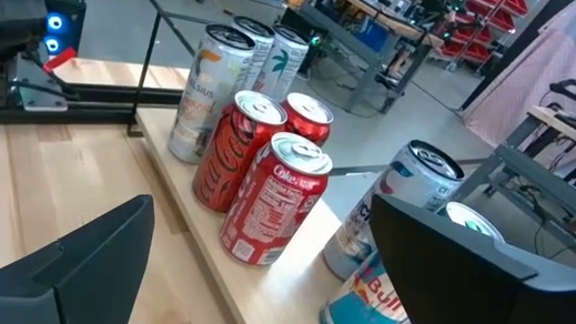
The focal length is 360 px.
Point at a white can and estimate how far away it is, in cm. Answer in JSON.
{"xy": [224, 52], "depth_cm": 36.2}
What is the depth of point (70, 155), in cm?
44.0
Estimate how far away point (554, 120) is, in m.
2.070
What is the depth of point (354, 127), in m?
3.003
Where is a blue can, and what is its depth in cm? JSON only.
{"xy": [363, 315], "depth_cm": 28.9}
